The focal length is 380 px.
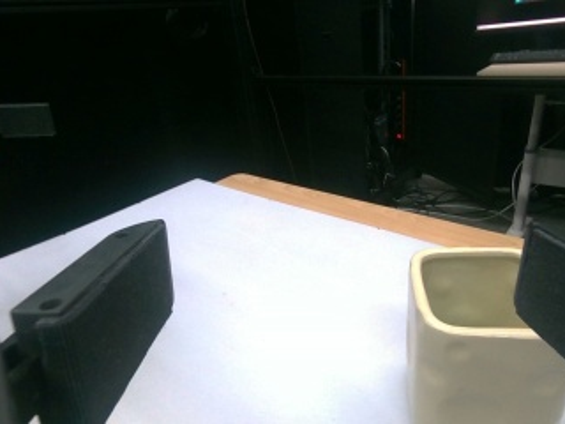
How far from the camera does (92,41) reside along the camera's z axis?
3.793ft

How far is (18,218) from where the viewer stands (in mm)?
1100

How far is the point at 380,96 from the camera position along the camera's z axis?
2.180m

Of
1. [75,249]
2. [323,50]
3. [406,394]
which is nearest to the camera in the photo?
[406,394]

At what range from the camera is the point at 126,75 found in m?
1.245

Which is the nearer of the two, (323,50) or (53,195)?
(53,195)

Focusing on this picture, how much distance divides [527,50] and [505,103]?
225 millimetres

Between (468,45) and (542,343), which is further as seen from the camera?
(468,45)

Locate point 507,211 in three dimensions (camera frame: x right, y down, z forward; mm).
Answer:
(1124, -4, 1854)

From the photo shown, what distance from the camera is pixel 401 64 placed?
2.097 m

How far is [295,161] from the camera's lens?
5.654 ft

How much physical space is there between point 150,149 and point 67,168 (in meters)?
0.273

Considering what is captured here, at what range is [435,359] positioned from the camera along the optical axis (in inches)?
7.72

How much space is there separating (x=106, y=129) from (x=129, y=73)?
200 mm

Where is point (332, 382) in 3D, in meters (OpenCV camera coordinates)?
(0.039, 0.132, 0.295)

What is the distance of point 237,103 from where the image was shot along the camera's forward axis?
1559mm

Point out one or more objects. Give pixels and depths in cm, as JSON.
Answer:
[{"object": "cup", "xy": [482, 345], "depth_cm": 18.2}]

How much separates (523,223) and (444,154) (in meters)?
0.578
